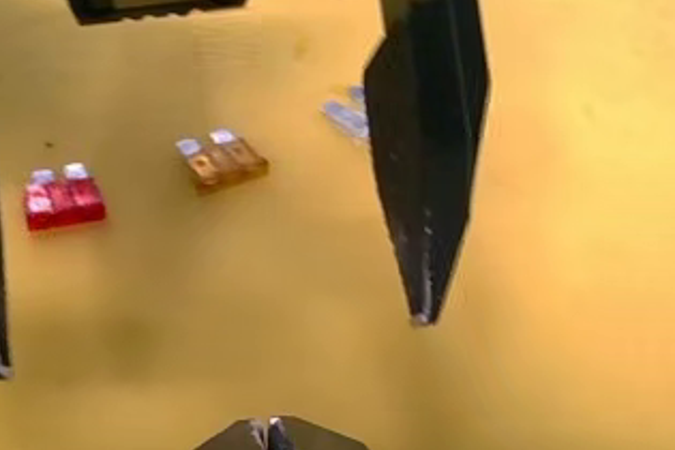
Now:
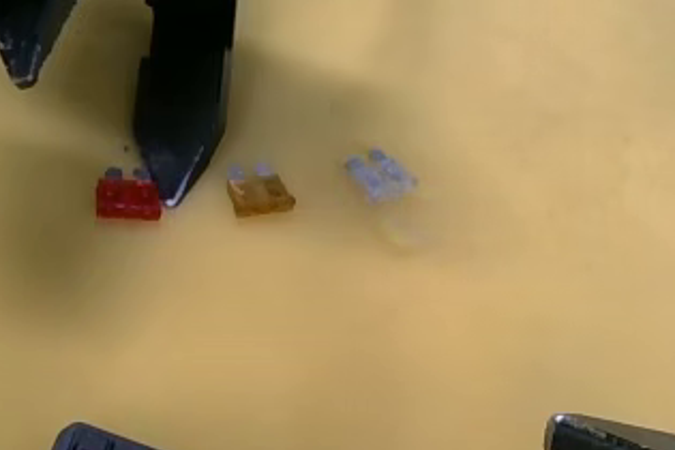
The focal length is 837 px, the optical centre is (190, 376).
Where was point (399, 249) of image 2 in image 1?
hidden
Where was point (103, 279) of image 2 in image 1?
[46, 305]
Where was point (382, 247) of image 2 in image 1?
hidden
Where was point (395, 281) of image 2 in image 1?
hidden
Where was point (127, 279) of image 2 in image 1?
[75, 299]
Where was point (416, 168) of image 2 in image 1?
hidden
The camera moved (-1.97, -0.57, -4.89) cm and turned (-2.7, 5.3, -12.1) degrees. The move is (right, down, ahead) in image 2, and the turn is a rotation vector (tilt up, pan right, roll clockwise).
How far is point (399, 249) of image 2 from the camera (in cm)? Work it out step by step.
In image 1: hidden, so can't triangulate
Depth: about 25.1 cm
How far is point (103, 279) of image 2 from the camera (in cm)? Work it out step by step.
In image 1: (46, 305)
Lens distortion: small
Without the rotation = (46, 305) rotated by (2.7, -5.3, 12.1) degrees = (-13, 226)
Shift in x = -13 - 103 = -116 px
Pixels from centre = -13 - 190 = -203 px
Depth = (focal length * move right - pixels from centre * move ahead) / shift = (837 * (-1.97) - (-203) * (-4.89)) / (-116) = (-1648.89 - 992.67) / (-116) = -2641.56 / (-116) = 22.8 cm
